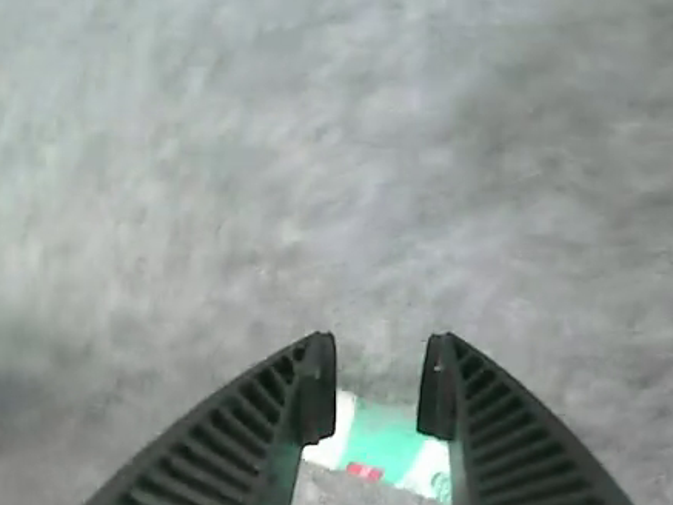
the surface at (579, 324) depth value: 18.8 cm.
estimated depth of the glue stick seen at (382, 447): 19.3 cm.
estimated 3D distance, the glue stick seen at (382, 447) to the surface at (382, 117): 9.1 cm.
